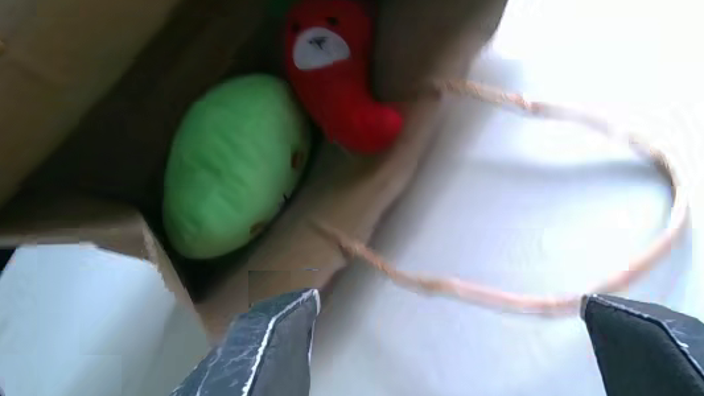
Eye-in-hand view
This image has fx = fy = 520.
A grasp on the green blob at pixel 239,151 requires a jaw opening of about 5 cm.
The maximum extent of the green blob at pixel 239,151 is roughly 8 cm.
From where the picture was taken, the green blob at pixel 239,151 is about 21 cm away.
